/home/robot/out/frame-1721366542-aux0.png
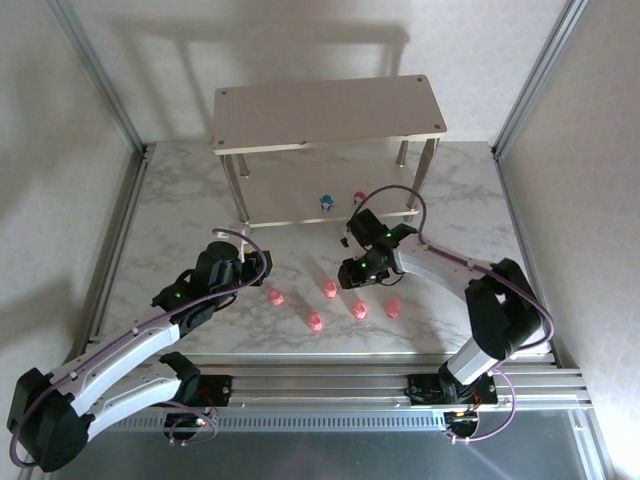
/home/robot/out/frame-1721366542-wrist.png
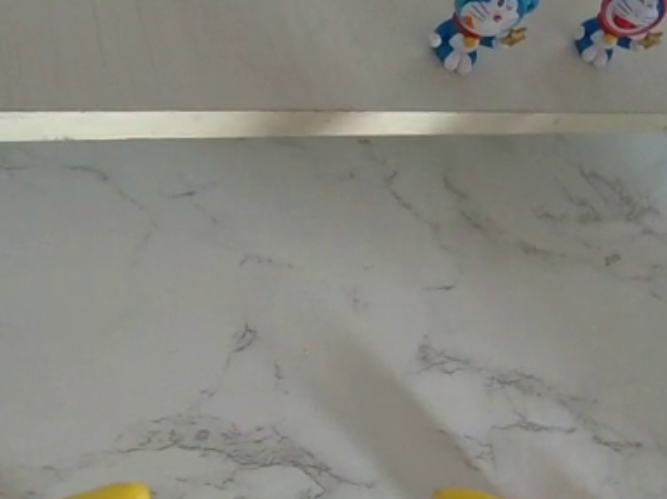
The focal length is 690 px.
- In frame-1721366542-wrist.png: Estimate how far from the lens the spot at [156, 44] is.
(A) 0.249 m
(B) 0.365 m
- A
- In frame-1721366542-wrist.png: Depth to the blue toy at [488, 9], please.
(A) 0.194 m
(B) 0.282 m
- B
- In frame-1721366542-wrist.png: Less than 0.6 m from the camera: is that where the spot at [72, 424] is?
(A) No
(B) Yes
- B
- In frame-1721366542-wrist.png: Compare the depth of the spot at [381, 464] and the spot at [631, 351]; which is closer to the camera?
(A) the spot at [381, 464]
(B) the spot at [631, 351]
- A
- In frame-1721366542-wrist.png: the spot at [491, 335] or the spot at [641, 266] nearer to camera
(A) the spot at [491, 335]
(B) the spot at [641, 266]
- A
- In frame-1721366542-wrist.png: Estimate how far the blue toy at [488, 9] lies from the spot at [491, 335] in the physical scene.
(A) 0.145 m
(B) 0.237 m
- A
